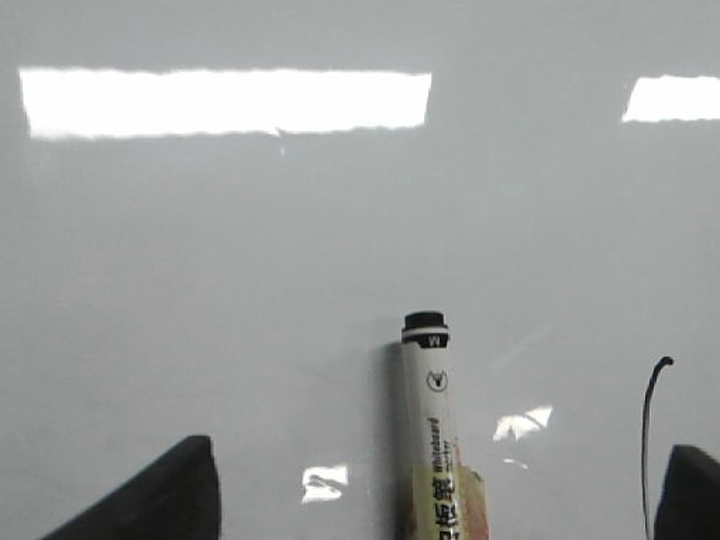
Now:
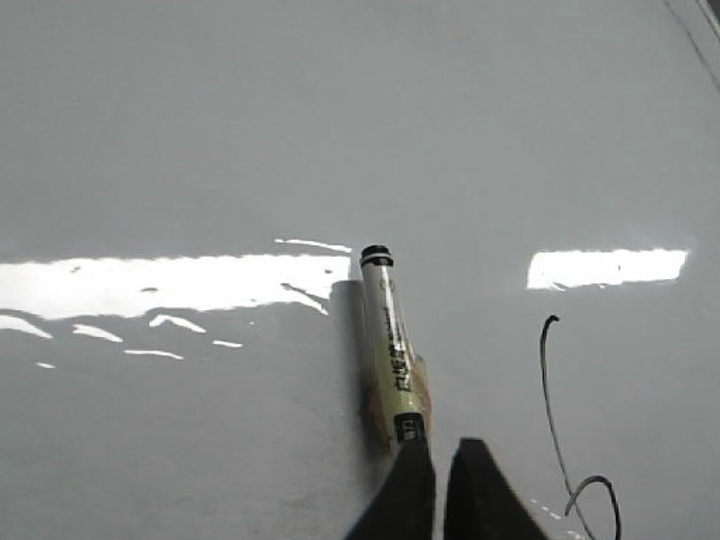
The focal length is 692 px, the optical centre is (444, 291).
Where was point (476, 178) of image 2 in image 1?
[580, 146]
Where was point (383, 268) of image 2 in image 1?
[433, 353]
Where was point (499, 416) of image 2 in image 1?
[579, 521]
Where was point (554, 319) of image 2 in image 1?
[667, 362]
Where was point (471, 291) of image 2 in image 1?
[557, 333]
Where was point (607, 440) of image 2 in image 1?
hidden
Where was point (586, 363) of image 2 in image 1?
[702, 420]
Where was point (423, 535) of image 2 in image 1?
on the gripper
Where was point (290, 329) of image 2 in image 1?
[303, 432]
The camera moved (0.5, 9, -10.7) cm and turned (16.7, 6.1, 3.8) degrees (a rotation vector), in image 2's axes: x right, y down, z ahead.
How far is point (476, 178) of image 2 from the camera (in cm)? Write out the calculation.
In image 1: (580, 146)
Lens distortion: small
Without the rotation = (580, 146) rotated by (-16.7, -6.1, -3.8) degrees = (500, 345)
Disparity in y = 345 - 178 = 167 px
Pixels from centre = 345 - 291 = 54 px
Depth = (focal length * move down - pixels from centre * move ahead) / disparity = (692 * 9 - 54 * (-10.7)) / 167 = (6228 - (-577.8)) / 167 = 6805.8 / 167 = 40.8 cm
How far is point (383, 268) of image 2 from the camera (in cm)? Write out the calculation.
In image 1: (433, 353)
Lens distortion: small
Without the rotation = (433, 353) rotated by (-16.7, -6.1, -3.8) degrees = (366, 573)
Disparity in y = 573 - 268 = 305 px
Pixels from centre = 573 - 291 = 282 px
Depth = (focal length * move down - pixels from centre * move ahead) / disparity = (692 * 9 - 282 * (-10.7)) / 305 = (6228 - (-3017.4)) / 305 = 9245.4 / 305 = 30.3 cm
